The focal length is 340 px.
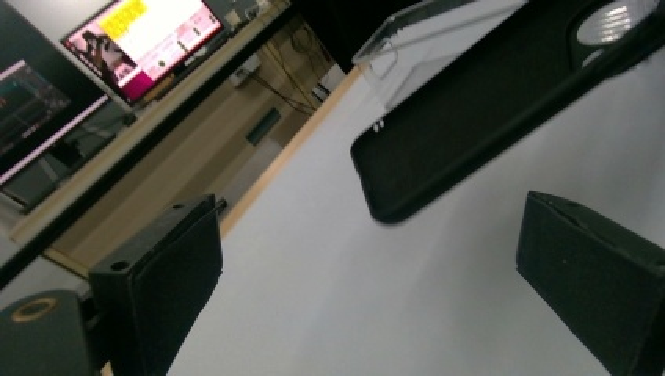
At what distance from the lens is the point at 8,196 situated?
169.7 cm

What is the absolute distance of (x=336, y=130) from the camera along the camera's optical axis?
18.38 inches

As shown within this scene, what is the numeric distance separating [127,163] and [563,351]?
3.606ft

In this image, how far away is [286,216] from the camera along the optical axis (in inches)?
15.14

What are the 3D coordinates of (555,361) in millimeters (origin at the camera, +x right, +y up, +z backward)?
(100, -78, -152)

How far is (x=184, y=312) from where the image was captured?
0.078 meters

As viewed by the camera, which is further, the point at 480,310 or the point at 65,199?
the point at 65,199

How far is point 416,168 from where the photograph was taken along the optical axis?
16.5 centimetres

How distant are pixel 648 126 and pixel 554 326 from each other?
0.464 ft

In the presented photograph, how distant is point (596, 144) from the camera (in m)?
0.217

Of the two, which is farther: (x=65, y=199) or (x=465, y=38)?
(x=65, y=199)

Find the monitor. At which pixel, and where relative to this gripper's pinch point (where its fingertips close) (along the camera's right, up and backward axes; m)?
[143,38], offset (-0.894, 0.704, -1.457)

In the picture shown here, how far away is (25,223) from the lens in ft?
3.535

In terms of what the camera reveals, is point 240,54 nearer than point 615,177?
No

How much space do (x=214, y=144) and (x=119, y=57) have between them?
626 millimetres

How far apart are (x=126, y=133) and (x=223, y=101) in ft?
1.311

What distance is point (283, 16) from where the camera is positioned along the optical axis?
1.273 m

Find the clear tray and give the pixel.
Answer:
[439, 38]

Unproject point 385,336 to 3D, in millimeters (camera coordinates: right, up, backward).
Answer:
(32, -92, -210)
